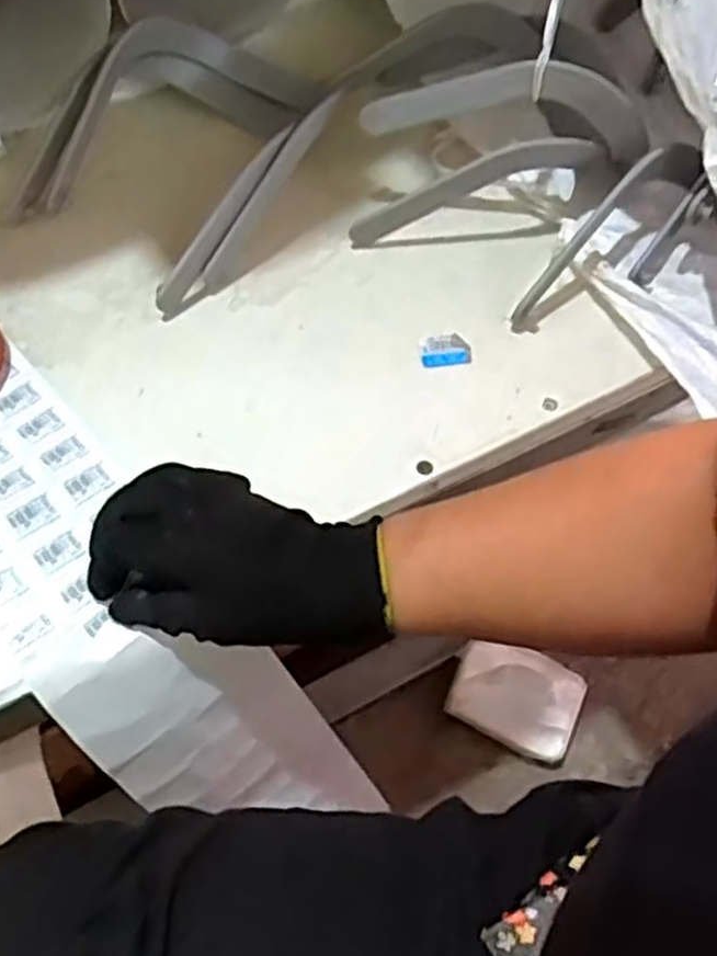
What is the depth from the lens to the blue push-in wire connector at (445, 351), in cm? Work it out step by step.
Opposite edges: (419, 354), (470, 348)
Real size across the view ~ 3.3 cm
Size in the image = sqrt((470 - 419)**2 + (354 - 348)**2) = 51 px
Focal length ~ 850 px
Depth = focal length * real size / size in the image = 850 * 3.3 / 51 = 55.0 cm
